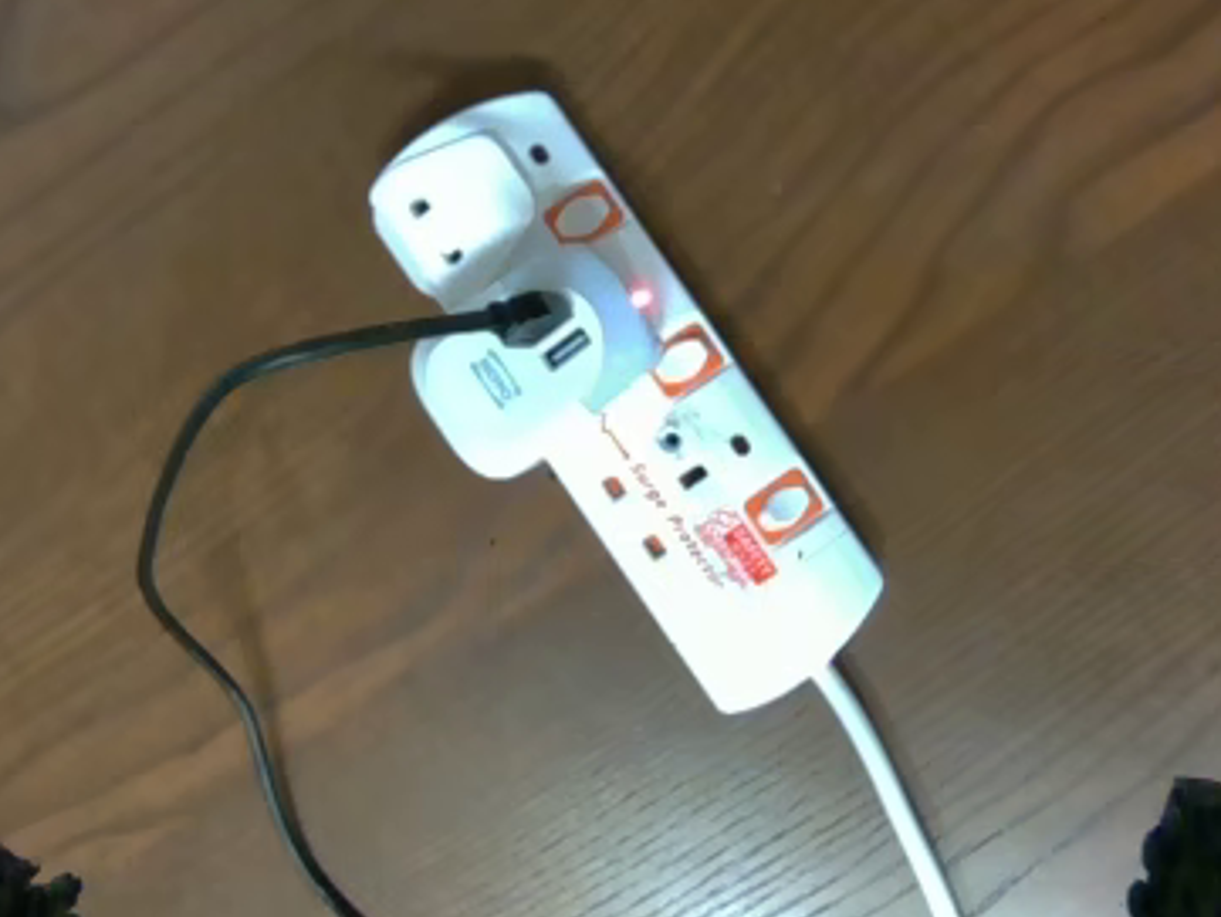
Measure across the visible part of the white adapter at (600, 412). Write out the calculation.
Actual size ≈ 20.5 cm
Edge pixels: (414, 144), (790, 686)
Size in pixels = √((790 - 414)² + (686 - 144)²) = 660 px
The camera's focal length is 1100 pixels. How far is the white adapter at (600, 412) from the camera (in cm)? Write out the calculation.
Depth = focal length × actual size / size in pixels = 1100 × 20.5 / 660 = 34.2 cm
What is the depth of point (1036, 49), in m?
0.332
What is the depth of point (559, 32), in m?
0.358
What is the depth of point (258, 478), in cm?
39.6
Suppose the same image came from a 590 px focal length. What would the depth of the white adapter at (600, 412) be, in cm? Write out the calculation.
Depth = focal length × actual size / size in pixels = 590 × 20.5 / 660 = 18.3 cm
